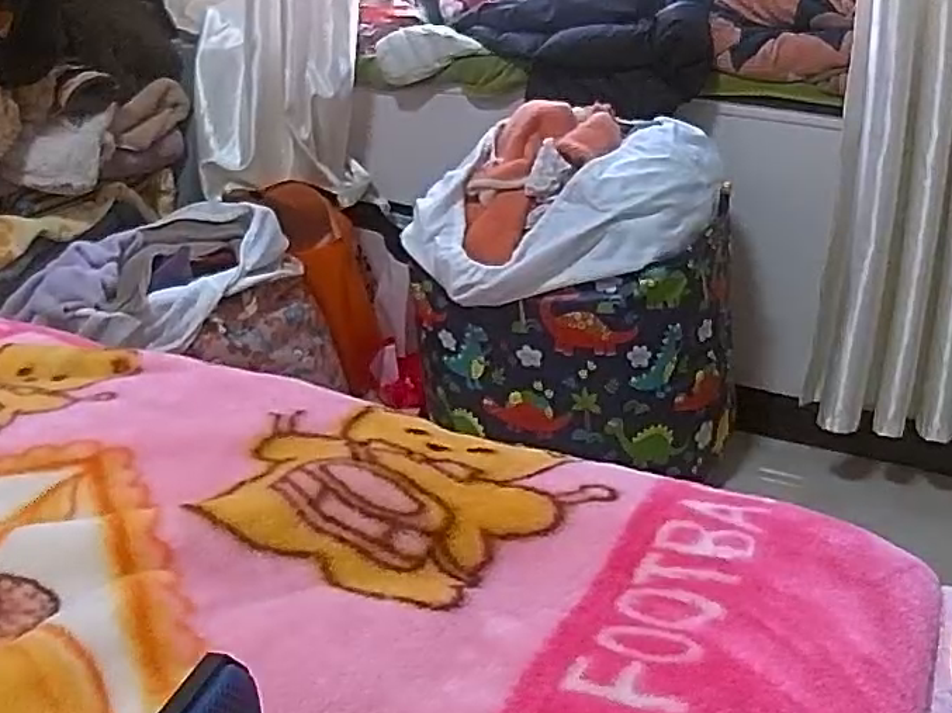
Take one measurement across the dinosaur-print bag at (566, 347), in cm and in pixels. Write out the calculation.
Real size: about 51.1 cm
Endpoints: (422, 361), (731, 332)
Size in the image = sqrt((731 - 422)^2 + (361 - 332)^2) = 310 px
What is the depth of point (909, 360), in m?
1.411
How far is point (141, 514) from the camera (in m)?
0.398
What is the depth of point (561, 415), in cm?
133.7
